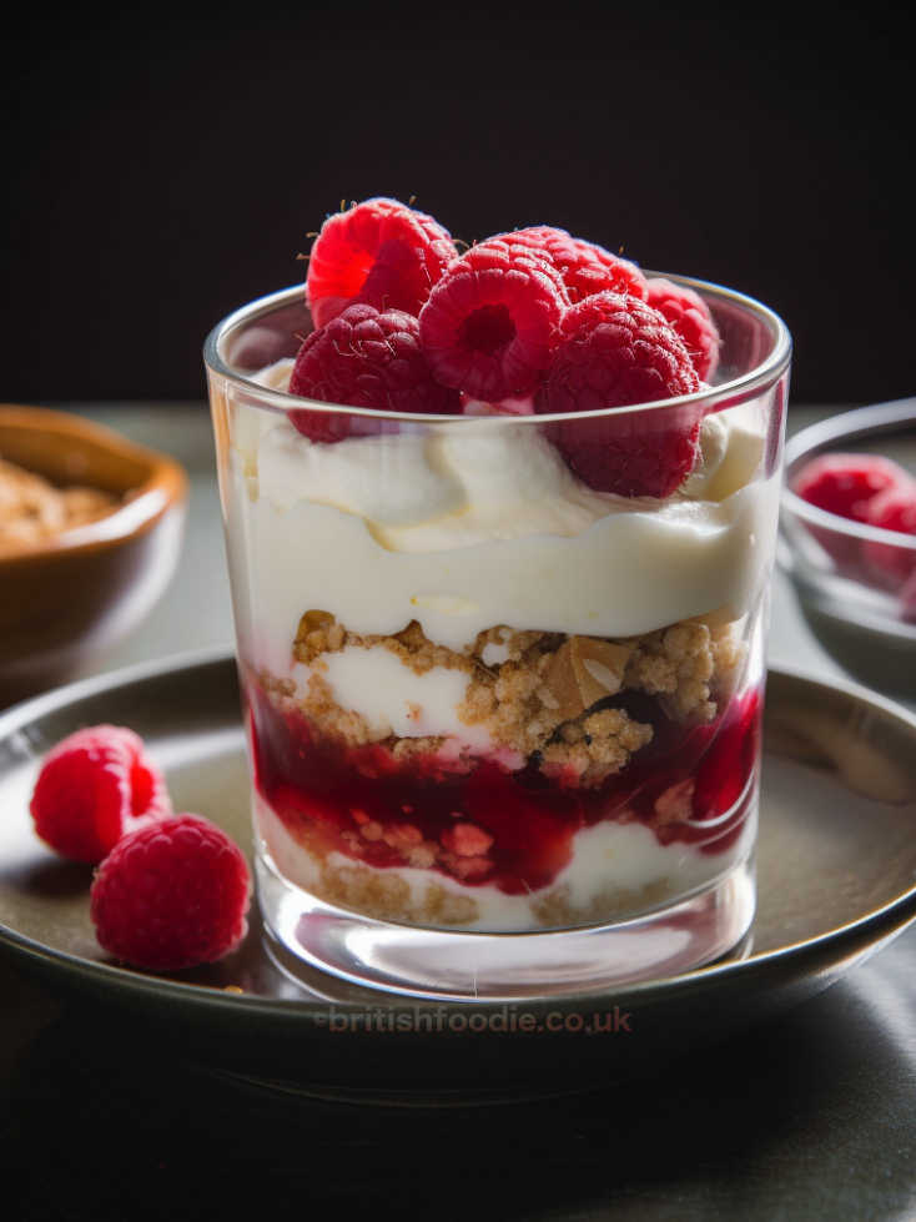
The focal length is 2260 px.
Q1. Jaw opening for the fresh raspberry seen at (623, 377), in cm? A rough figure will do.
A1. About 2cm

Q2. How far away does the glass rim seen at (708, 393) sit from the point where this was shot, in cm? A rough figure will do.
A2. About 30cm

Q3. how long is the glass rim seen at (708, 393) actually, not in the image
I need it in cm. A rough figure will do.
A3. About 8cm

